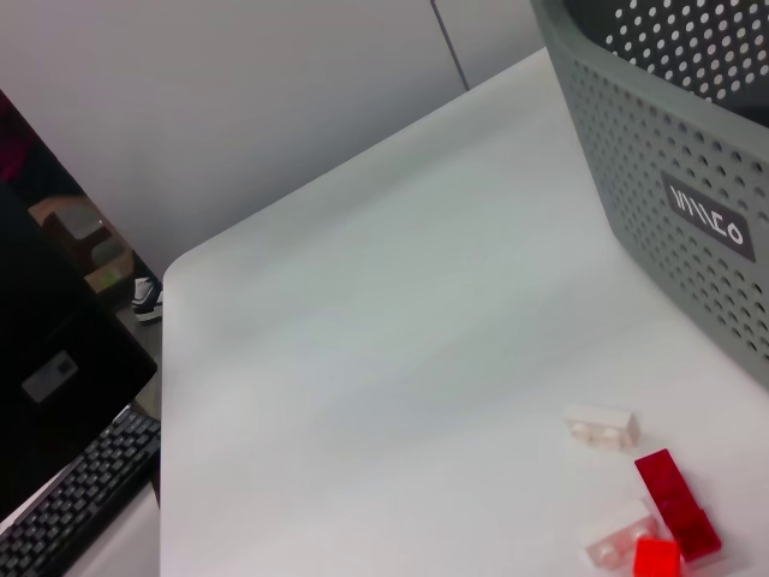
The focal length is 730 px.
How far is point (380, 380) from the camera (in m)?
0.452
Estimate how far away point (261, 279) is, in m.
0.613
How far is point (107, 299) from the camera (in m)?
2.315
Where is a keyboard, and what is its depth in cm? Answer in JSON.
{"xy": [49, 535], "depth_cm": 76.4}
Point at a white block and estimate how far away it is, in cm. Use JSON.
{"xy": [607, 540], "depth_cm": 30.1}
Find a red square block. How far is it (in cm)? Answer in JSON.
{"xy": [657, 558], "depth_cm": 28.7}
